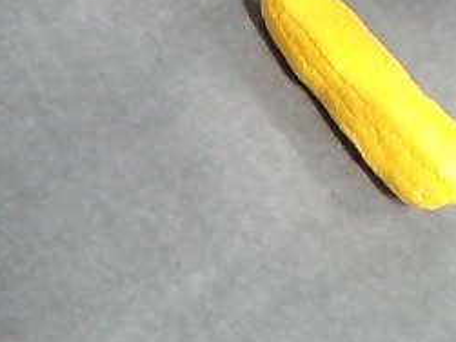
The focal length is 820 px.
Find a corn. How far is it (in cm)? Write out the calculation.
Position in the image: (367, 90)
Edges: (333, 121), (398, 60)
Apparent size = √((398 − 333)² + (121 − 60)²) = 89 px
Real size ≈ 4.2 cm
Distance from the camera = focal length × real size / apparent size = 820 × 4.2 / 89 = 38.7 cm
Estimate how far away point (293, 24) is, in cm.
37.8
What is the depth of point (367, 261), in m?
0.383
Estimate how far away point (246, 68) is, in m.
0.383
